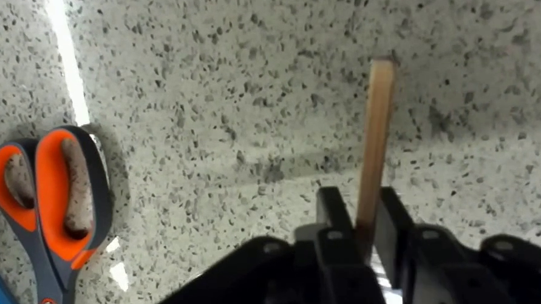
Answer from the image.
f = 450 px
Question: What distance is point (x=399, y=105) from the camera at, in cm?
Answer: 20.4 cm

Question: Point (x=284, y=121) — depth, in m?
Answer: 0.220 m

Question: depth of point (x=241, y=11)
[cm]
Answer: 22.0 cm

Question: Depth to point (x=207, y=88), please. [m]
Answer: 0.230 m

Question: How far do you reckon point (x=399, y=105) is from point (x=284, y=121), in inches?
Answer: 2.2 in

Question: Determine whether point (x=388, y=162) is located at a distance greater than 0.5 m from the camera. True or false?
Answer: false

